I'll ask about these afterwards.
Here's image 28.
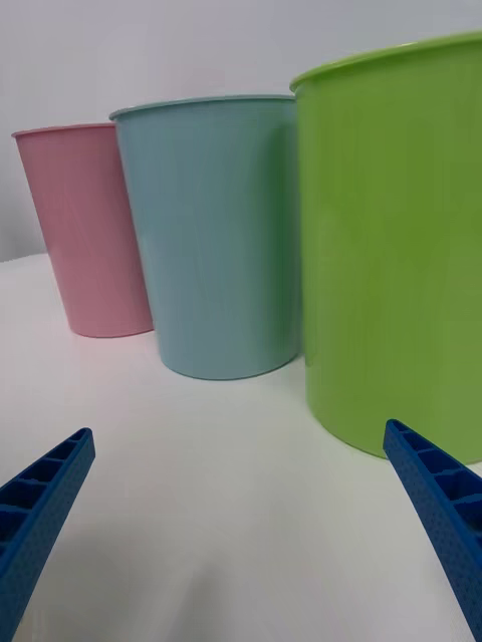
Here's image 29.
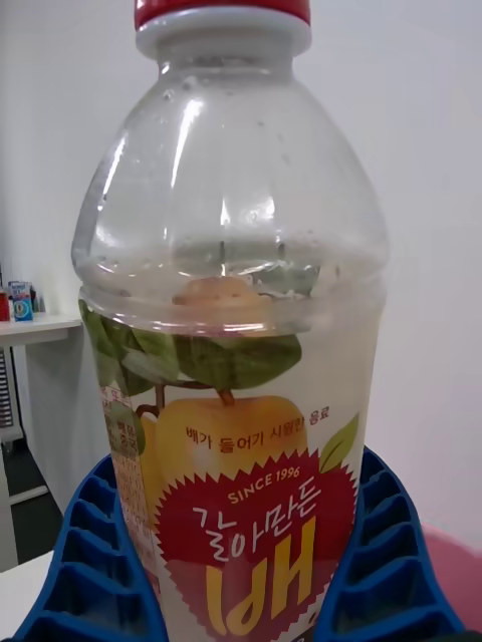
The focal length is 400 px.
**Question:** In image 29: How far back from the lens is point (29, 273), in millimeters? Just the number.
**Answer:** 1672

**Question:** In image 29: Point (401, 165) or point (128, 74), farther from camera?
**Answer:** point (128, 74)

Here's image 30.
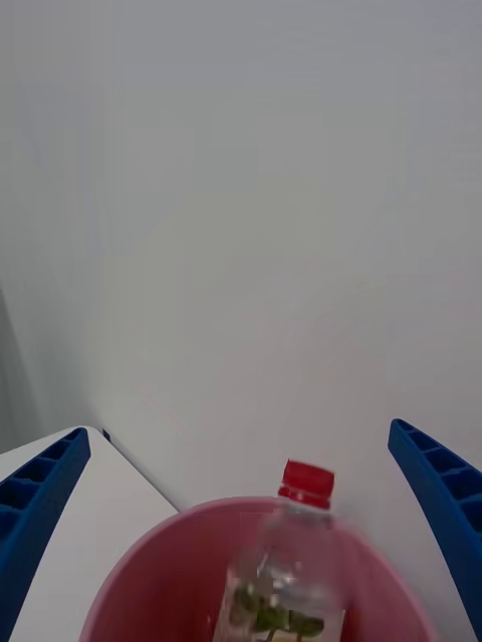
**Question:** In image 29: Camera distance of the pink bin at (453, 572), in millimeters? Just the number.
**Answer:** 279

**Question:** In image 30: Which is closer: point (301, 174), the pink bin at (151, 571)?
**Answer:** pink bin at (151, 571)

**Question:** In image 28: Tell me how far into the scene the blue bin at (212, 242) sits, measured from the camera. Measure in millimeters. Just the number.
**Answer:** 305

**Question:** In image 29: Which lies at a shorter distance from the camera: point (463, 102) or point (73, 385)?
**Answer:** point (463, 102)

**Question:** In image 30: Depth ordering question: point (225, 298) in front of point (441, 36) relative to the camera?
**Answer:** no

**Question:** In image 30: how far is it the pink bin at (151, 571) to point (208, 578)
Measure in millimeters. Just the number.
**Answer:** 45

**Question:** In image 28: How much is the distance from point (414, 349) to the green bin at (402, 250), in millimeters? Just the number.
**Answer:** 55

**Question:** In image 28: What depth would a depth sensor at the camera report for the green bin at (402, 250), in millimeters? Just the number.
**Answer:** 197

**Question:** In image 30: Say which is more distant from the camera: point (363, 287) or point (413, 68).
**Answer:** point (363, 287)

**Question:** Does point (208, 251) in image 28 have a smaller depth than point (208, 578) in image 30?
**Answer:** no

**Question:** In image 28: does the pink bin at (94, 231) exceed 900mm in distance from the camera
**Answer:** no

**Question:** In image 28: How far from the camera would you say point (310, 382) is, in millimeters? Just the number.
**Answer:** 290

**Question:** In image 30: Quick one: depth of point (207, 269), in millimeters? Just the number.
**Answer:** 392

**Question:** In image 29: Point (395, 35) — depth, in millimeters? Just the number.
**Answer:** 356

